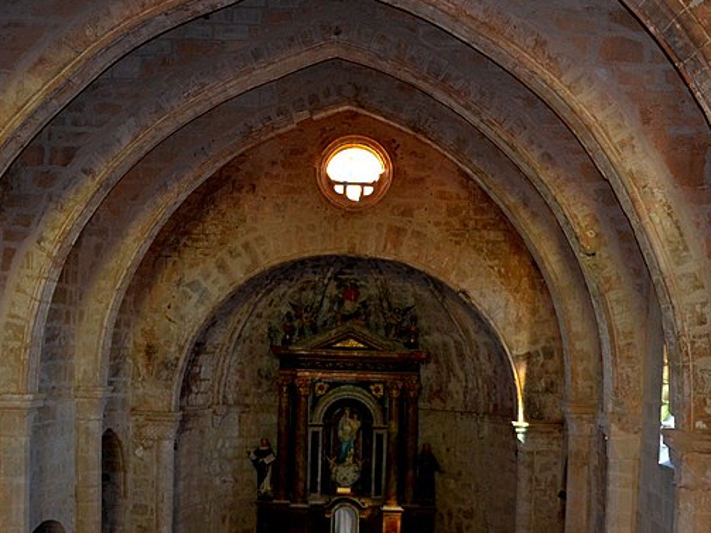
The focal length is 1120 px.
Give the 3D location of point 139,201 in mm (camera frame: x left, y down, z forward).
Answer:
(2396, -719, 12425)

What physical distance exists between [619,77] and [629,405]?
3.45 metres

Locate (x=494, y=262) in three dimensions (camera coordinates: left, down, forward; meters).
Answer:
(-1.79, -0.05, 14.41)

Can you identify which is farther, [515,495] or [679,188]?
[515,495]

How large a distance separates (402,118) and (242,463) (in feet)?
23.5

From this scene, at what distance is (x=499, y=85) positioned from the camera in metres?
10.0

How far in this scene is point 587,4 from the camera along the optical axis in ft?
25.6

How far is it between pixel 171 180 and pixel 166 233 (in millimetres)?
2412

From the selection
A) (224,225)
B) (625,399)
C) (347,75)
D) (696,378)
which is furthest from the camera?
(224,225)

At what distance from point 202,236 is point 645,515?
7.34 metres

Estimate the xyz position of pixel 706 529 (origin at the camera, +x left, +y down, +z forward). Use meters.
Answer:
(-2.46, 1.85, 7.78)

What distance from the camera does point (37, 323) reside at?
1051 centimetres

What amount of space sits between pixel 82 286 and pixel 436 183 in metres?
4.83

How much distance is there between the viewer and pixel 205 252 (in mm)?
14769

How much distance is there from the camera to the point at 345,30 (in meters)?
10.00

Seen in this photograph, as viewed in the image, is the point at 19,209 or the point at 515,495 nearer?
the point at 19,209

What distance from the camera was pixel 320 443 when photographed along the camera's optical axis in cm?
1691

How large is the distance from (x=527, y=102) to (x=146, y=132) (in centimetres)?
347

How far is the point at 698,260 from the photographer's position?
7698 mm

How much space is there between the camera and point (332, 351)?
16.4 m

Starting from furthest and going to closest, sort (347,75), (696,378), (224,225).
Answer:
(224,225) → (347,75) → (696,378)

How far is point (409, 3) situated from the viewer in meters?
7.91

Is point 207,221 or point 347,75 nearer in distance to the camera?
point 347,75
